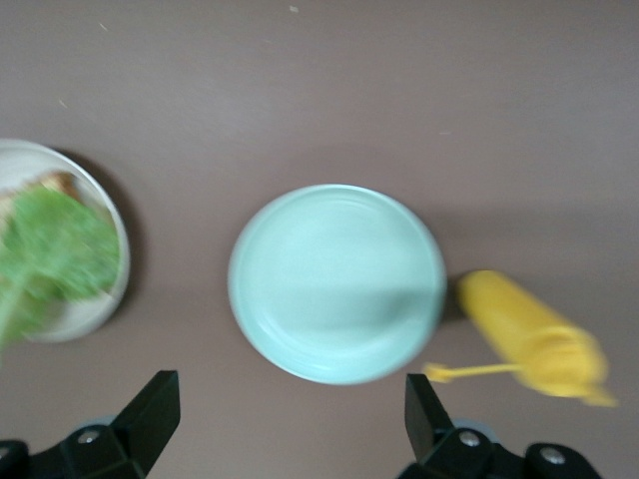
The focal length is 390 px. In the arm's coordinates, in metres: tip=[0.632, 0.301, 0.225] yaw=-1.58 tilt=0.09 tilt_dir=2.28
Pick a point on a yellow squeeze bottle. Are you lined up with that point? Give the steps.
Yellow squeeze bottle: at (551, 354)
Where the gripper would land: (324, 261)
Offset right in the picture ≈ 0.150 m
Offset up in the picture ≈ -0.027 m
Picture right, in the arm's axes = (cos(yaw), sin(yaw)) = (cos(-1.58), sin(-1.58)) = (-0.009, -1.000)
Picture up, in the arm's axes = (-sin(yaw), cos(yaw)) = (1.000, -0.009)
Move = offset right × picture right + offset up × picture up = 0.150 × (-0.009, -1.000) + (-0.027) × (1.000, -0.009) = (-0.028, -0.150) m
Goal = tip + move = (0.632, 0.301) + (-0.028, -0.150) = (0.604, 0.151) m
Length of the move = √((-0.028)² + (-0.150)²) = 0.153 m
Lined up (within 0.02 m)? 0.153 ≥ 0.02, so no
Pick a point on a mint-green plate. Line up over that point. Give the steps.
Mint-green plate: at (337, 274)
Where the gripper would land: (324, 261)
Offset right in the picture ≈ 0.013 m
Offset up in the picture ≈ -0.014 m
Picture right, in the arm's axes = (cos(yaw), sin(yaw)) = (cos(-1.58), sin(-1.58)) = (-0.009, -1.000)
Picture up, in the arm's axes = (-sin(yaw), cos(yaw)) = (1.000, -0.009)
Move = offset right × picture right + offset up × picture up = 0.013 × (-0.009, -1.000) + (-0.014) × (1.000, -0.009) = (-0.014, -0.013) m
Goal = tip + move = (0.632, 0.301) + (-0.014, -0.013) = (0.618, 0.288) m
Length of the move = √((-0.014)² + (-0.013)²) = 0.019 m
Already lined up (within 0.02 m)? 0.019 < 0.02, so yes
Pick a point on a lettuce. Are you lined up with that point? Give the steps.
Lettuce: at (58, 249)
Where the gripper would land: (324, 261)
Offset right in the picture ≈ -0.248 m
Offset up in the picture ≈ 0.019 m
Picture right, in the arm's axes = (cos(yaw), sin(yaw)) = (cos(-1.58), sin(-1.58)) = (-0.009, -1.000)
Picture up, in the arm's axes = (-sin(yaw), cos(yaw)) = (1.000, -0.009)
Move = offset right × picture right + offset up × picture up = -0.248 × (-0.009, -1.000) + 0.019 × (1.000, -0.009) = (0.021, 0.248) m
Goal = tip + move = (0.632, 0.301) + (0.021, 0.248) = (0.653, 0.549) m
Length of the move = √(0.021² + 0.248²) = 0.249 m
Lined up (within 0.02 m)? 0.249 ≥ 0.02, so no
